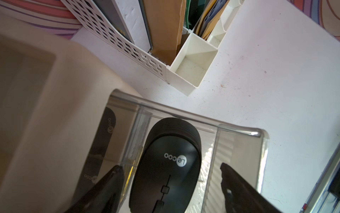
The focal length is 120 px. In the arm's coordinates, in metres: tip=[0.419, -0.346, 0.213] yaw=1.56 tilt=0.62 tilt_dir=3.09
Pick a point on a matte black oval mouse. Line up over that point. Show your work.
Matte black oval mouse: at (165, 186)
Where the gripper would land: (168, 140)
Offset right in the picture ≈ -0.004 m
Offset up in the picture ≈ -0.012 m
Picture right, in the arm's axes = (cos(yaw), sin(yaw)) = (cos(1.56), sin(1.56)) = (0.011, 1.000)
Picture up, in the arm's axes = (-sin(yaw), cos(yaw)) = (-1.000, 0.011)
Move = offset right × picture right + offset up × picture up = -0.004 × (0.011, 1.000) + (-0.012) × (-1.000, 0.011) = (0.012, -0.004) m
New position = tip + move = (0.419, -0.346) + (0.012, -0.004) = (0.431, -0.350) m
Length of the move = √(0.012² + (-0.004)²) = 0.013 m
Lined up to begin with (within 0.02 m)? 0.013 < 0.02, so yes
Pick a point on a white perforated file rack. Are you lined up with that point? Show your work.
White perforated file rack: at (128, 46)
Where the gripper would land: (168, 140)
Offset right in the picture ≈ -0.083 m
Offset up in the picture ≈ 0.187 m
Picture right, in the arm's axes = (cos(yaw), sin(yaw)) = (cos(1.56), sin(1.56)) = (0.011, 1.000)
Picture up, in the arm's axes = (-sin(yaw), cos(yaw)) = (-1.000, 0.011)
Move = offset right × picture right + offset up × picture up = -0.083 × (0.011, 1.000) + 0.187 × (-1.000, 0.011) = (-0.188, -0.081) m
New position = tip + move = (0.419, -0.346) + (-0.188, -0.081) = (0.231, -0.427) m
Length of the move = √((-0.188)² + (-0.081)²) = 0.205 m
Lined up (within 0.02 m)? 0.205 ≥ 0.02, so no
